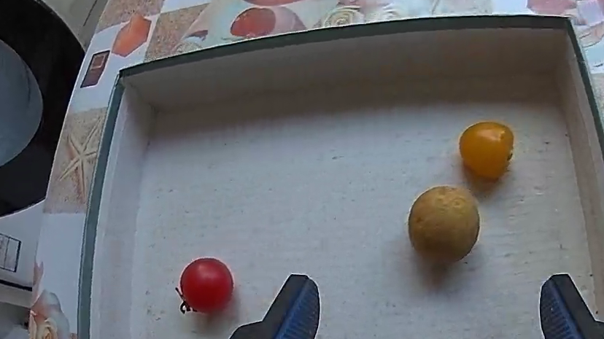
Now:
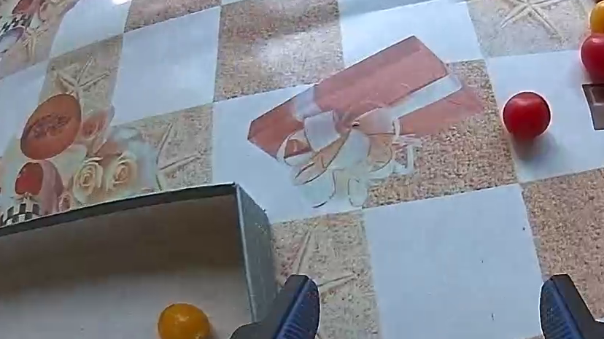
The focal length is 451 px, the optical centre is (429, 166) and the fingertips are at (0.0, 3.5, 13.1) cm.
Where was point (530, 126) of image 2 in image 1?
out of view
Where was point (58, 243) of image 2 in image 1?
[301, 73]
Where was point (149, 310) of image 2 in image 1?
[433, 138]
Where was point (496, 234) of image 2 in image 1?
out of view
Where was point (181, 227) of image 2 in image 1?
[485, 58]
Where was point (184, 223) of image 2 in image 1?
[492, 53]
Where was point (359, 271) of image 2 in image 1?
out of view
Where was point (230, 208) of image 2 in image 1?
[559, 40]
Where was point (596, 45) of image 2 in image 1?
out of view
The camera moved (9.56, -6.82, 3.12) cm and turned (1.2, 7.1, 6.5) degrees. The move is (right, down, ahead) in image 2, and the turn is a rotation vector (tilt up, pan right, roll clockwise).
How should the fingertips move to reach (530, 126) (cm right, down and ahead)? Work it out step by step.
Match in image 1: out of view, so can't triangulate
Estimated depth ~ 18.5 cm
Right of the camera ~ 4.3 cm
Down from the camera ~ -1.7 cm
From the fingertips = (right, down, depth) - fingertips = (4.3, -1.7, 18.5) - (0.0, 3.5, 13.1) = (4.3, -5.2, 5.4) cm
Between the fingers? no
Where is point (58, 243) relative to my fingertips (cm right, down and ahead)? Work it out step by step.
Match in image 1: (301, 73)
Lens distortion: too large to triangulate
Estimated depth ~ 15.2 cm
Right of the camera ~ -16.9 cm
Down from the camera ~ 3.5 cm
From the fingertips = (right, down, depth) - fingertips = (-16.9, 3.5, 15.2) - (0.0, 3.5, 13.1) = (-16.9, 0.0, 2.1) cm
Between the fingers? no
